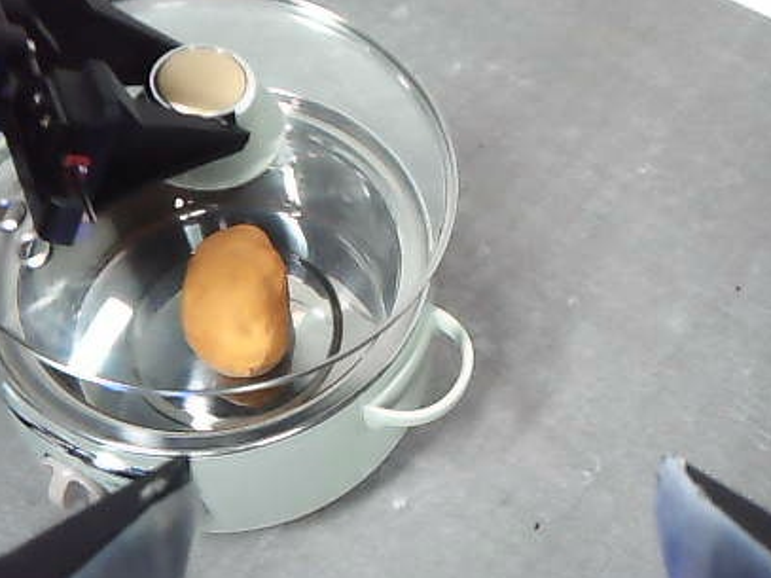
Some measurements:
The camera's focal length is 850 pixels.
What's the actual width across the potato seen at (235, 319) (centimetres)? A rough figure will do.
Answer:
6 centimetres
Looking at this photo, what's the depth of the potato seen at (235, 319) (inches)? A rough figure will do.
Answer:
19 inches
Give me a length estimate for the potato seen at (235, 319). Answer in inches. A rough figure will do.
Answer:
4 inches
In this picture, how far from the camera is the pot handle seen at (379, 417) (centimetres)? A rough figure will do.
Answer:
43 centimetres
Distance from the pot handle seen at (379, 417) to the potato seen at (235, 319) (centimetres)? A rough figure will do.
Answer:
10 centimetres
